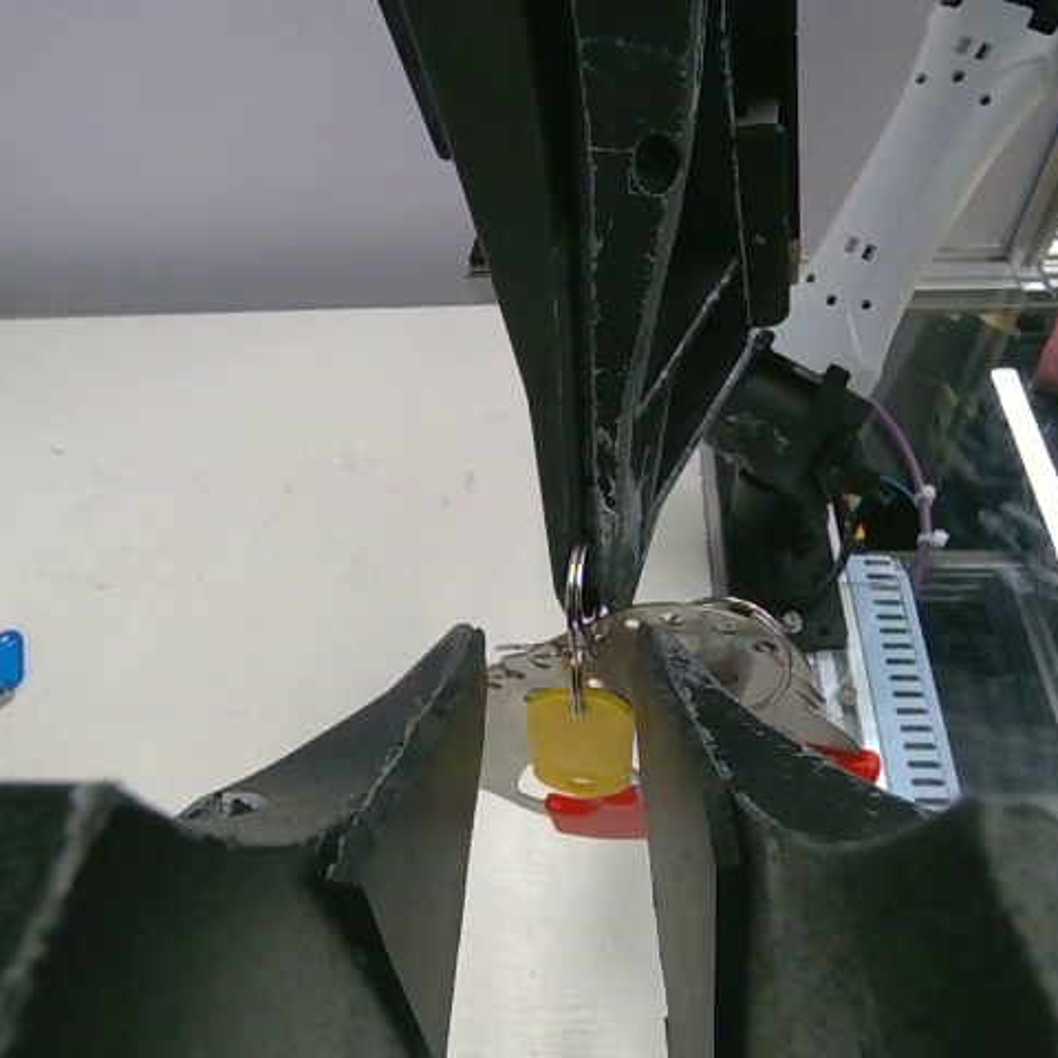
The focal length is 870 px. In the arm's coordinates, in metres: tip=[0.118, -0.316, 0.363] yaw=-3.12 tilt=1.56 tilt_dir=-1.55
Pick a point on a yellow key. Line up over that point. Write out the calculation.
Yellow key: at (578, 750)
Going straight down, the gripper lands at: (571, 705)
Error right in the picture ≈ 0.001 m
Error up in the picture ≈ -0.004 m
Picture right, in the arm's axes = (cos(yaw), sin(yaw)) = (cos(-3.12), sin(-3.12)) = (-1.000, -0.022)
Picture up, in the arm's axes = (-sin(yaw), cos(yaw)) = (0.022, -1.000)
Move = error right × picture right + error up × picture up = 0.001 × (-1.000, -0.022) + (-0.004) × (0.022, -1.000) = (-0.001, 0.004) m
Goal = tip + move = (0.118, -0.316) + (-0.001, 0.004) = (0.117, -0.312) m
Length of the move = √((-0.001)² + 0.004²) = 0.004 m
Lined up before moving (within 0.02 m)? 0.004 < 0.02, so yes
